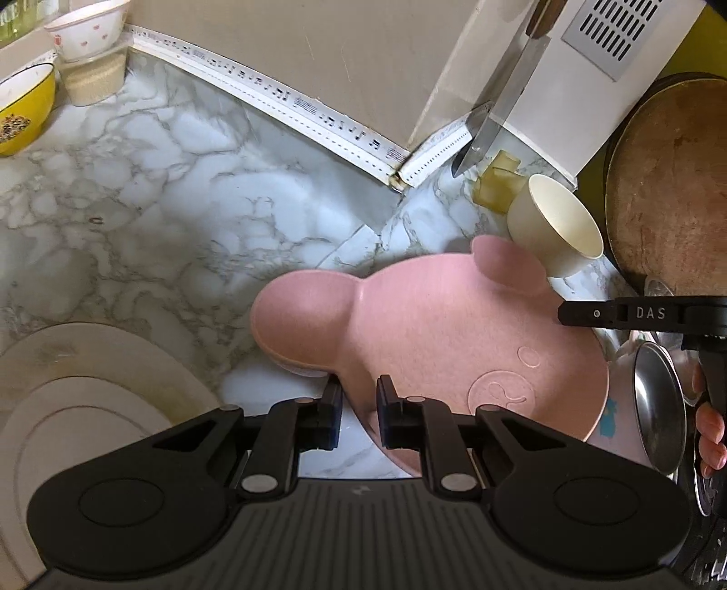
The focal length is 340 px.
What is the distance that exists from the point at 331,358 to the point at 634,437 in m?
0.230

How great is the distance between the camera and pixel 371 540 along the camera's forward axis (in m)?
0.046

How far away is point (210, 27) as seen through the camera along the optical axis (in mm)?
224

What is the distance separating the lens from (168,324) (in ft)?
0.643

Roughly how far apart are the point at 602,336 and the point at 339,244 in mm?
312

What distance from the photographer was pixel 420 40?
0.160 metres

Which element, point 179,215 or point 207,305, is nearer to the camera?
point 207,305

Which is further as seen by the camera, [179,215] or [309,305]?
[179,215]

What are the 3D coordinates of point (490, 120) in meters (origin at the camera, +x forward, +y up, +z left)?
(0.309, 0.196, -0.140)

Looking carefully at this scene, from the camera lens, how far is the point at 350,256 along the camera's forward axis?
263 mm

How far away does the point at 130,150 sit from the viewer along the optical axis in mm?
253

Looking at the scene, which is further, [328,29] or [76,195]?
[76,195]

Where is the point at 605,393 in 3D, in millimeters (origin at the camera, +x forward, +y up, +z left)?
(178, -60, -163)

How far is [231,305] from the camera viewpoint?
0.707ft

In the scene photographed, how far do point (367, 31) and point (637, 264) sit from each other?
0.462 m

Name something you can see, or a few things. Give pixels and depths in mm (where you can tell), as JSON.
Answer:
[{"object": "pink plate", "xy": [435, 327], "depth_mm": 201}, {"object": "white box", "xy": [604, 68], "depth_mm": 241}, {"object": "plain beige wall", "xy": [317, 54], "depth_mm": 203}, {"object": "grey vent grille", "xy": [626, 27]}, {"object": "white strip", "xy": [272, 91], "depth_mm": 247}, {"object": "marble counter", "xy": [150, 218], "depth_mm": 227}]

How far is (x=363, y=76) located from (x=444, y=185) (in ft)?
0.574

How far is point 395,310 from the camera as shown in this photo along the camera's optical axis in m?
0.197
